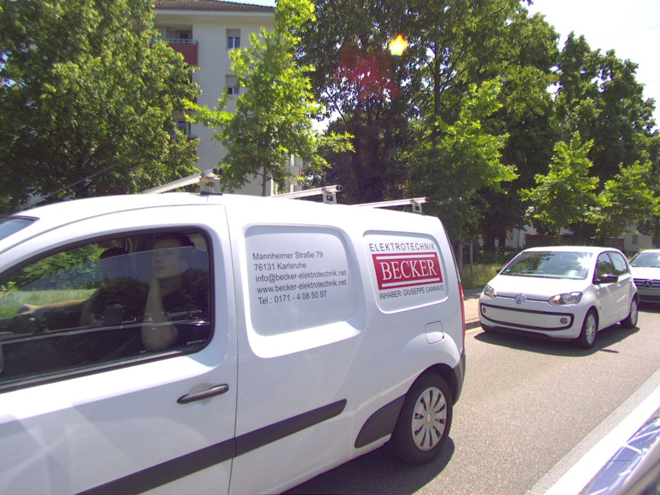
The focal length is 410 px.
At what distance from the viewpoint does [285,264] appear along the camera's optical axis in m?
2.17

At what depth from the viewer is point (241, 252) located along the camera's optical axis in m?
2.01

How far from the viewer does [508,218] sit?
2597 centimetres

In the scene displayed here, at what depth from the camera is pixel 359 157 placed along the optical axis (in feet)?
53.7

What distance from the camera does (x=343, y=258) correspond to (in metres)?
2.50

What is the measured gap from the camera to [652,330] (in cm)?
750

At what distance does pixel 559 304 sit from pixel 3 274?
655cm

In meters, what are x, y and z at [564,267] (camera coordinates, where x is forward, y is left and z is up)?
(8.06, -4.44, -0.36)

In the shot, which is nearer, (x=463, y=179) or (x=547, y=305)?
(x=547, y=305)

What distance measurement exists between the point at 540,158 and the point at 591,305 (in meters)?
20.8

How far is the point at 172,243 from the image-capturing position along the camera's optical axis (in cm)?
203

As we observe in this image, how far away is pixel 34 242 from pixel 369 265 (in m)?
1.74

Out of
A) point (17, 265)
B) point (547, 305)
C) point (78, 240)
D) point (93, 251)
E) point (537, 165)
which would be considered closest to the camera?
point (17, 265)

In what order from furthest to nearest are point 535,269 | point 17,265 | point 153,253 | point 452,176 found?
point 452,176
point 535,269
point 153,253
point 17,265

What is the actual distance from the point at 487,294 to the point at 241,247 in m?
5.99

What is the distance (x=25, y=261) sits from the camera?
142 centimetres

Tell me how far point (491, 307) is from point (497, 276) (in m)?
0.71

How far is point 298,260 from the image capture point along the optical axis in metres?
2.26

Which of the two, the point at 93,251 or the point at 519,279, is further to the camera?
the point at 519,279

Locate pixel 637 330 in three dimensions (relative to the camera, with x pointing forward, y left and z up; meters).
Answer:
(7.53, -5.38, -1.39)

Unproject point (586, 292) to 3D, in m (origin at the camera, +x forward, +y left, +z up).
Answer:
(6.19, -3.72, -0.63)

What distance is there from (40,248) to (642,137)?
136 ft

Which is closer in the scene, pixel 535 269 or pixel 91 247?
pixel 91 247
